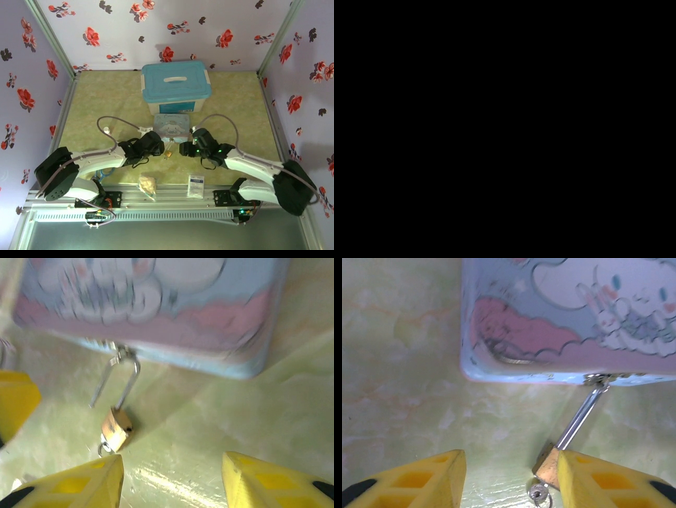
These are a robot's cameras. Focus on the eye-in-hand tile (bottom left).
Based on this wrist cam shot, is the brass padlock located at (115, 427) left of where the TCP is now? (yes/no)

yes

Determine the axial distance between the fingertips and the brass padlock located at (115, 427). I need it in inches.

2.5

